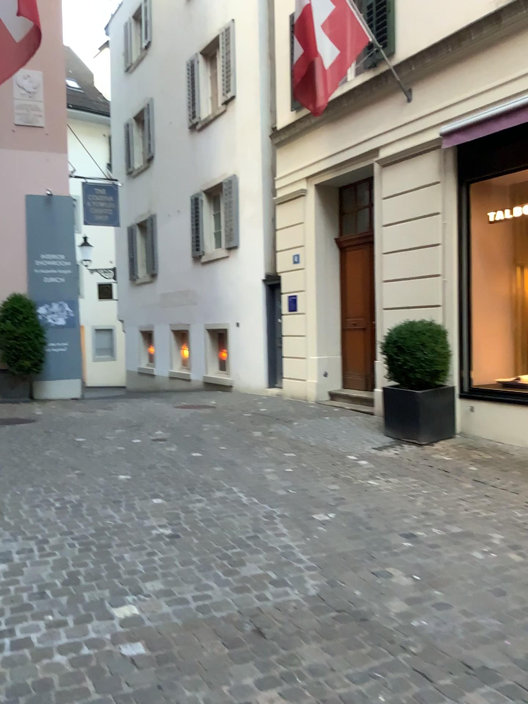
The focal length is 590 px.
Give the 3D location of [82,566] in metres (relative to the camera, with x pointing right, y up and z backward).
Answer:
(-0.94, -1.16, -3.07)

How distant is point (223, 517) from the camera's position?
3980 millimetres

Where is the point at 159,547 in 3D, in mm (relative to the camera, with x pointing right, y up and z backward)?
(-598, -1174, -3393)

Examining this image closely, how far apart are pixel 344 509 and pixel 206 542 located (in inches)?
47.5

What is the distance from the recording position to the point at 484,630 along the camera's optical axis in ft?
8.63

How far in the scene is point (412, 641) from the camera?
8.22ft

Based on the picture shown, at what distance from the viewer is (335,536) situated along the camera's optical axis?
372 centimetres

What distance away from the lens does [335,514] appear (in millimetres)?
4156

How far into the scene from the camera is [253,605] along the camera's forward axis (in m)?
2.76

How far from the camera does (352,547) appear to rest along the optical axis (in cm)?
355

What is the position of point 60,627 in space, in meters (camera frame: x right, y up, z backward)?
(-0.85, -1.19, -2.47)

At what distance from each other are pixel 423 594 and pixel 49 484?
118 inches

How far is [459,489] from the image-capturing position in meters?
4.93

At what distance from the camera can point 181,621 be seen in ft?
8.46
